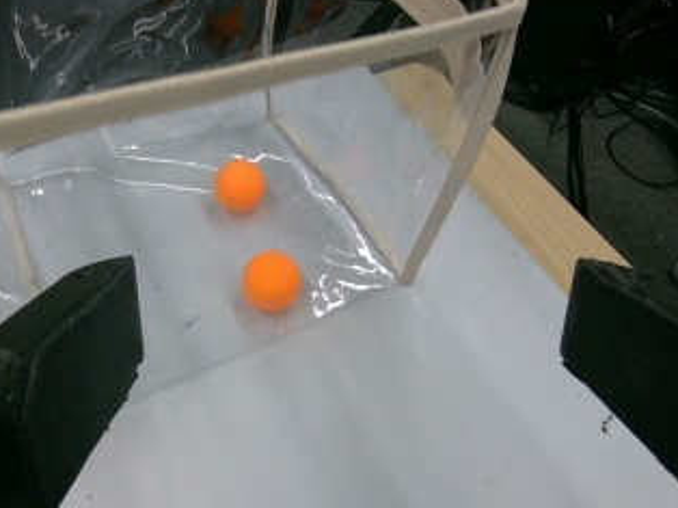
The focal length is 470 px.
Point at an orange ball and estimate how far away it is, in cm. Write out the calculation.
Location: (273, 282)
Endpoints: (272, 251), (272, 312)
Apparent size = 312 − 251 = 61 px
True size ≈ 4.0 cm
Depth = focal length × true size / apparent size = 470 × 4.0 / 61 = 30.8 cm
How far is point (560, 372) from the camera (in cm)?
32.7
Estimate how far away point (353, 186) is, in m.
0.390
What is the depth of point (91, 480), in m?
0.262
